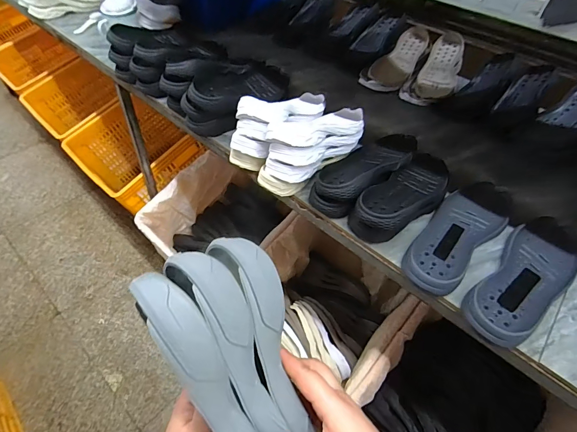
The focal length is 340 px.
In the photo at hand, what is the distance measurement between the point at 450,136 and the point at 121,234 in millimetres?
1566

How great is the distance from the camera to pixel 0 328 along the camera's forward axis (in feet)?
4.632

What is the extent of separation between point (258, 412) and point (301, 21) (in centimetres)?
125.1

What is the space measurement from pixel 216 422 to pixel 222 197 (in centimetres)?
130.1

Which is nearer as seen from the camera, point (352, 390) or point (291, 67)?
point (352, 390)

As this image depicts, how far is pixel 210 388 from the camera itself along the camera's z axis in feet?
0.821

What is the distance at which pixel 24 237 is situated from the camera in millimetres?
1714

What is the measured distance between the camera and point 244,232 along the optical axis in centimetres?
140.2

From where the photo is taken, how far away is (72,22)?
1.183 m

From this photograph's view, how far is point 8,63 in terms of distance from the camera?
2.006m

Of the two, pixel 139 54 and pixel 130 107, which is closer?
pixel 139 54

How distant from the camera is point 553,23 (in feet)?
1.247

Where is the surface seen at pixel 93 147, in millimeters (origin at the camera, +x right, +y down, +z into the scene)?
(-924, -324, 1619)

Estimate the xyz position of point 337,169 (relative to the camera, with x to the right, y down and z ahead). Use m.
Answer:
(0.100, -0.096, 0.699)

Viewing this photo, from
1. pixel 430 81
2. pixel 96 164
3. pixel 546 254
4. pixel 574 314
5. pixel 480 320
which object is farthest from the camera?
pixel 96 164

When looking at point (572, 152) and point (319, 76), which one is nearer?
point (572, 152)

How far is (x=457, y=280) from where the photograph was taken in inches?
21.37

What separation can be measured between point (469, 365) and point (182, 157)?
1323mm

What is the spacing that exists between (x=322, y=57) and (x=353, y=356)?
0.976 meters

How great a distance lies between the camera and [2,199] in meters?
1.872

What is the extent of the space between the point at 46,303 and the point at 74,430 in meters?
0.573

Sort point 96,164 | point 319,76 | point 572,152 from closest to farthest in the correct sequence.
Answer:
point 572,152
point 319,76
point 96,164

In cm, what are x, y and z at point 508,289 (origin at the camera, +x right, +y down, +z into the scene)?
(35.6, 12.0, 55.3)
